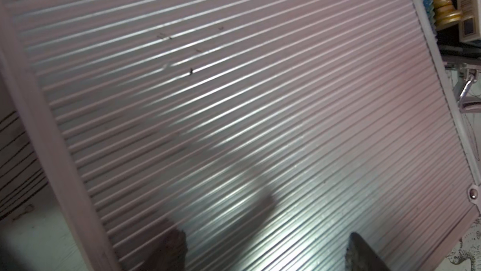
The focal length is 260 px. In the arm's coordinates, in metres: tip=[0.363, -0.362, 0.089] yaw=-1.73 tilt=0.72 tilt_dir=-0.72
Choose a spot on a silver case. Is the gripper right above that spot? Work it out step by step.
Silver case: pixel (227, 61)
Going straight down, the gripper lands at: (251, 232)
Error right in the image ≈ -0.011 m
Error up in the image ≈ 0.066 m
Image right, in the arm's axes = (cos(yaw), sin(yaw)) = (cos(-1.73), sin(-1.73)) = (-0.159, -0.987)
Image up, in the arm's axes = (-sin(yaw), cos(yaw)) = (0.987, -0.159)
Move = error right * image right + error up * image up = -0.011 * (-0.159, -0.987) + 0.066 * (0.987, -0.159) = (0.067, 0.000) m
New position = tip + move = (0.363, -0.362) + (0.067, 0.000) = (0.430, -0.362) m
Distance to move = sqrt(0.067^2 + 0.000^2) = 0.067 m
Lined up (within 0.02 m)? 0.067 >= 0.02, so no
